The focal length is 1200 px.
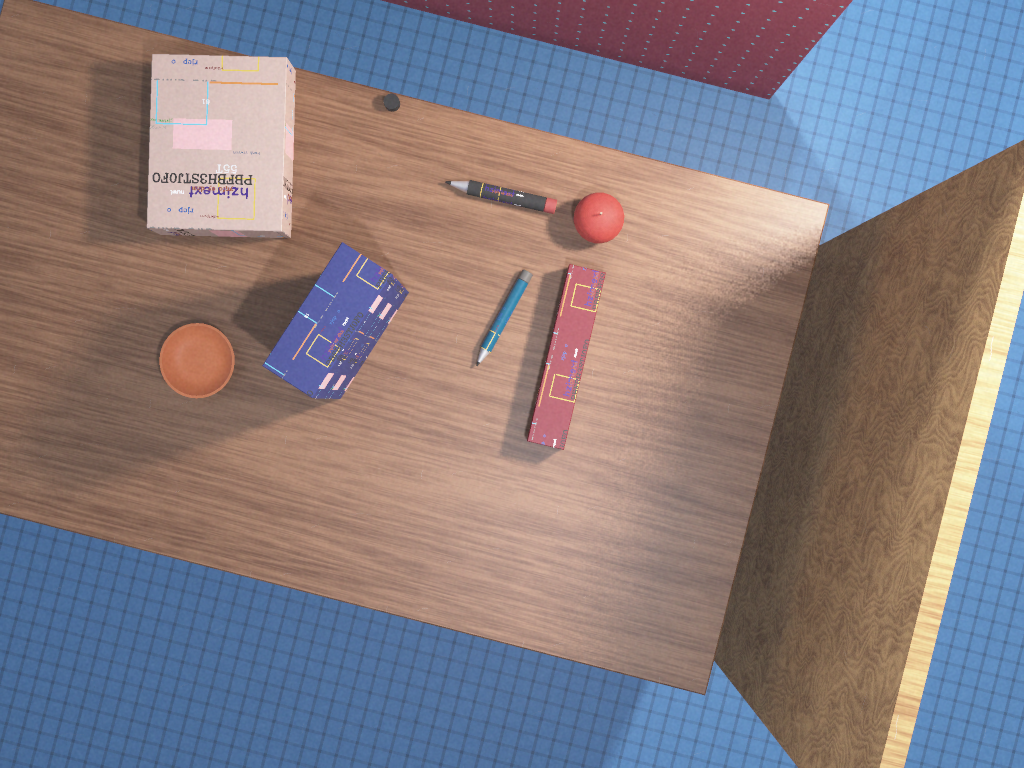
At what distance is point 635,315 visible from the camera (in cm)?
144.0

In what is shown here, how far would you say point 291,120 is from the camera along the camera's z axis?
1425 millimetres

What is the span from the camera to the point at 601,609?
1434 millimetres

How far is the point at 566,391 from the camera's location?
4.596ft

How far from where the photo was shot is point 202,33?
7.296 feet

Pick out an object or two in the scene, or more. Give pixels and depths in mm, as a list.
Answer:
- box [337, 325]: 1234 mm

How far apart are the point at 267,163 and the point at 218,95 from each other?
3.84 inches

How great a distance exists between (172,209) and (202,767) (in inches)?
48.59

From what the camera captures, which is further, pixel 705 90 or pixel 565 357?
pixel 705 90

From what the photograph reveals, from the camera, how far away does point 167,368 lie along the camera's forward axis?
1424 mm

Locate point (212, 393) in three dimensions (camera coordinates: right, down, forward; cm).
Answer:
(-35.5, 1.1, 141.8)

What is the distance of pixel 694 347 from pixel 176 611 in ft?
4.03

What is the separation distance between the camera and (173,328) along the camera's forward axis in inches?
56.69

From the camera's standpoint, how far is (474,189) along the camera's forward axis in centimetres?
142.5

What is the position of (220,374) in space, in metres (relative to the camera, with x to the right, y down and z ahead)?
(-0.349, -0.011, 1.433)

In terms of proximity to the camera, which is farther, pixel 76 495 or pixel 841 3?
pixel 841 3

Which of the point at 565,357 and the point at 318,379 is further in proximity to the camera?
the point at 565,357

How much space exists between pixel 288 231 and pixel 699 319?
50.3cm
